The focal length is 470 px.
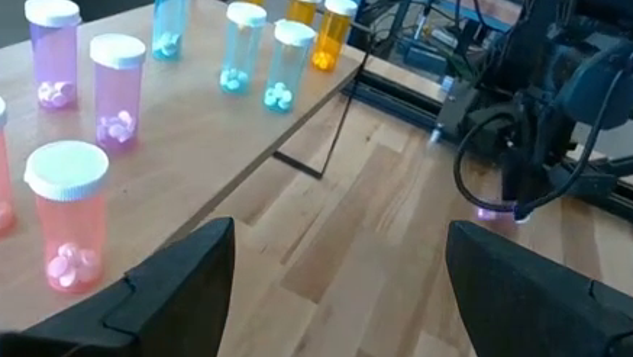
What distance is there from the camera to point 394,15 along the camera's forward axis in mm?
2499

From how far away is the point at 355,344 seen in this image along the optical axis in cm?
38.8

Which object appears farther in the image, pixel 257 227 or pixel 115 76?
pixel 257 227

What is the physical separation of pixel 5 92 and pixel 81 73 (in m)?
0.052

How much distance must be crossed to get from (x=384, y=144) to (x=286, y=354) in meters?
0.348

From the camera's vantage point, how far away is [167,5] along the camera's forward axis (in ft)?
1.135

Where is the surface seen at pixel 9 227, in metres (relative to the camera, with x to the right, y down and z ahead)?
(-0.142, 0.022, 0.214)

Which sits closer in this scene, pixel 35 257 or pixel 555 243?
pixel 35 257

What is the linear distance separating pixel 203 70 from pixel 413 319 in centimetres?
28.0

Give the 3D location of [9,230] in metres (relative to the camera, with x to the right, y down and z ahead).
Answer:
(-0.142, 0.024, 0.213)

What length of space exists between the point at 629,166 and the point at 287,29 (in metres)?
0.521

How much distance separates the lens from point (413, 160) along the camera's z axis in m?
0.629

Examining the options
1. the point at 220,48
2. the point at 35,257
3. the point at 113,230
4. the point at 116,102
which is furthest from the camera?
the point at 220,48

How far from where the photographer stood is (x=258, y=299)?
397 mm

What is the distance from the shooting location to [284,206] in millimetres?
493

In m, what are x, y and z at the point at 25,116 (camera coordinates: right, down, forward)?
(-0.173, -0.037, 0.273)

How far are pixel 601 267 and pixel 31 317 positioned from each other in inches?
22.76

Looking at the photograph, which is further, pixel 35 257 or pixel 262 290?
pixel 262 290

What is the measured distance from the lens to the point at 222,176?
0.913 feet

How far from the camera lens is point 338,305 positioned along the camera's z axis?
0.415m

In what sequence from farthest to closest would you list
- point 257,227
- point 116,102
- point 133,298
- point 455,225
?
point 257,227, point 116,102, point 455,225, point 133,298

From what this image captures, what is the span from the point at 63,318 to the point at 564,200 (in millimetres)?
692

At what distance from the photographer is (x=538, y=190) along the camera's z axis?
0.492m
